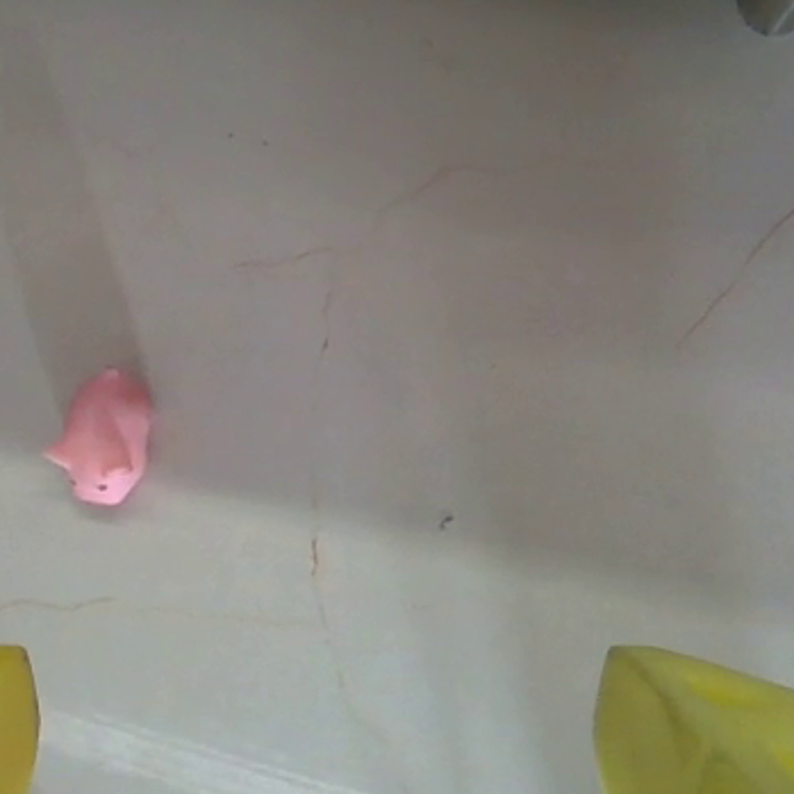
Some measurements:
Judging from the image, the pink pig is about five centimetres long.
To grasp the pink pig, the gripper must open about three centimetres.
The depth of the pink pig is thirty-one centimetres.
